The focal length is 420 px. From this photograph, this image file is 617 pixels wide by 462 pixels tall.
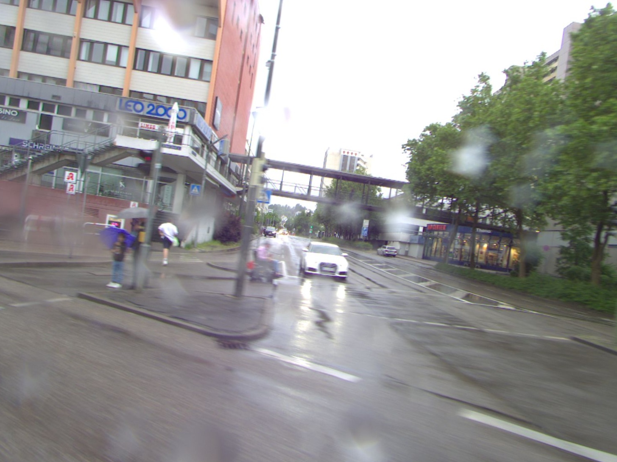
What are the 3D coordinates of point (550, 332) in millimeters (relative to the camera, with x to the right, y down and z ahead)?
(6157, 2488, 10665)

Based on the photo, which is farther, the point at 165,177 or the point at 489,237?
the point at 489,237

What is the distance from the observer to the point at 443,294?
55.8ft

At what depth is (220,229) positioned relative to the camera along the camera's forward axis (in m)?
32.3

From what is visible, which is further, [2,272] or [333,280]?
[333,280]

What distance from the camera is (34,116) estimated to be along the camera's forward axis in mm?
31532

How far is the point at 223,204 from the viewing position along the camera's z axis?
50.8m

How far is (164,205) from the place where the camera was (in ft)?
90.8

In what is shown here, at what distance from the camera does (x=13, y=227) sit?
18.2 m

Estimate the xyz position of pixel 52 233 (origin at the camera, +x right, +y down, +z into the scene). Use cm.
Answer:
(-1152, 9, 1872)

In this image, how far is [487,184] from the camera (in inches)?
1148

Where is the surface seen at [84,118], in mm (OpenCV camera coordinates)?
(-17032, -8210, 31912)

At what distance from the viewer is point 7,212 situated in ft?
69.8

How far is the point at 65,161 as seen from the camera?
25.8 metres

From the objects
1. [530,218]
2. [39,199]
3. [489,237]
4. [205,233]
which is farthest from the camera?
[489,237]

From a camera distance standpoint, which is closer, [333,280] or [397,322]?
[397,322]

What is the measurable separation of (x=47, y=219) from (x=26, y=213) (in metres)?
1.12

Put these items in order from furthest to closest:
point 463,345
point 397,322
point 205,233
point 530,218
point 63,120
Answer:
point 530,218 → point 63,120 → point 205,233 → point 397,322 → point 463,345

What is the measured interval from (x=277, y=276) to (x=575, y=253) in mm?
32531

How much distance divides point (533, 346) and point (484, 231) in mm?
50733

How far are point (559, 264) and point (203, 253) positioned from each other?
30.6 metres

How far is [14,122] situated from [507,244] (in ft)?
174

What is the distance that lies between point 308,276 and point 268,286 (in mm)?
4894
